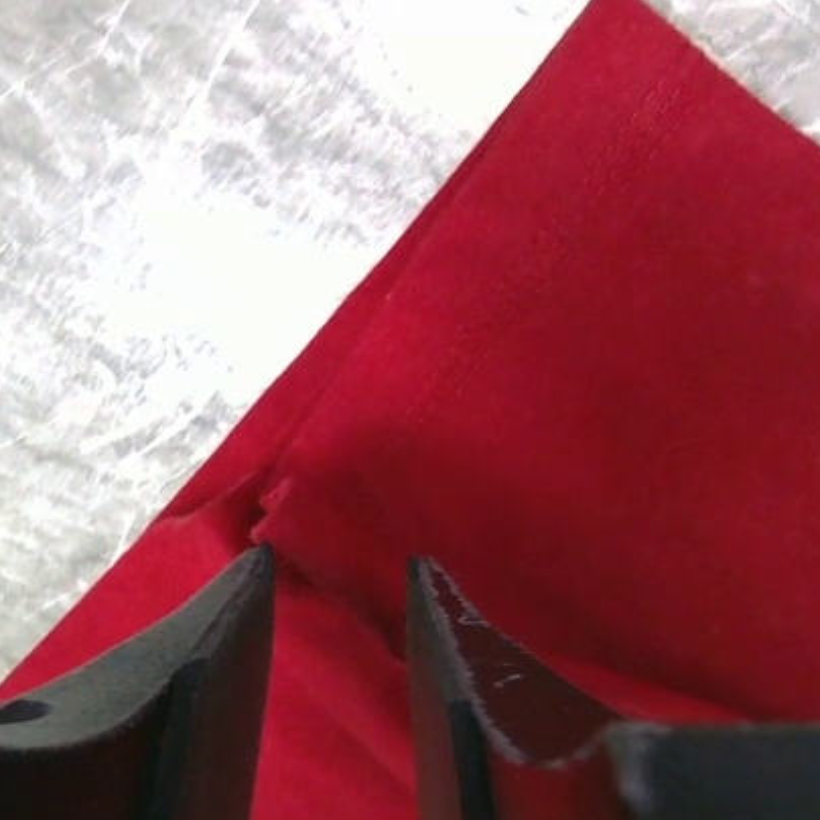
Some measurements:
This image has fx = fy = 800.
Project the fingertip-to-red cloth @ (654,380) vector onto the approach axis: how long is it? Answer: 3.8 cm.
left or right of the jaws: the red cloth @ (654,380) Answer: Right.
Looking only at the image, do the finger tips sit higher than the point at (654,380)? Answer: No.
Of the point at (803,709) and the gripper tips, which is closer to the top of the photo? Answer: The gripper tips.
